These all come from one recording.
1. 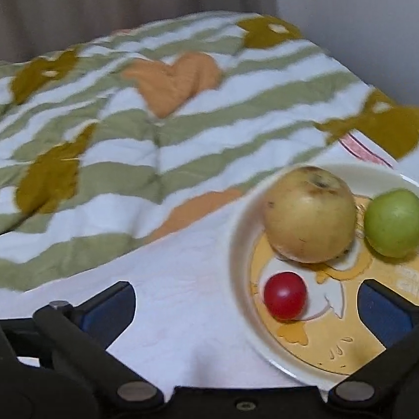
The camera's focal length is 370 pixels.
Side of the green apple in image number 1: right.
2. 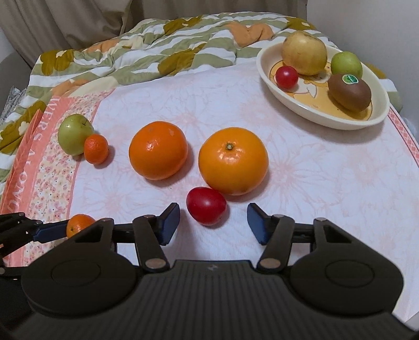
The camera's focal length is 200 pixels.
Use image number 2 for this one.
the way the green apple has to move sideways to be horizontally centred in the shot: right.
